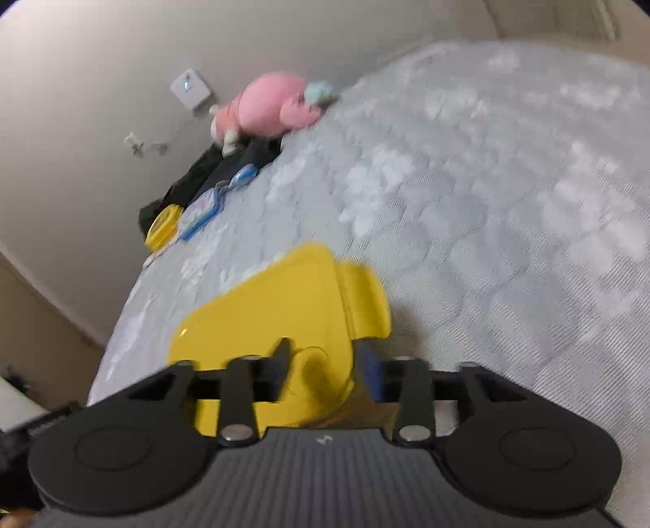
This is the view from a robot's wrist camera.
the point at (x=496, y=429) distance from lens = 5.2 cm
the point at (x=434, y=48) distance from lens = 84.4 cm
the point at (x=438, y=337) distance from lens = 20.6 cm
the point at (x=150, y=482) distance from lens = 3.8 cm
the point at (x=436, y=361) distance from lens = 19.5 cm
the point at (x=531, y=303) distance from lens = 17.7 cm
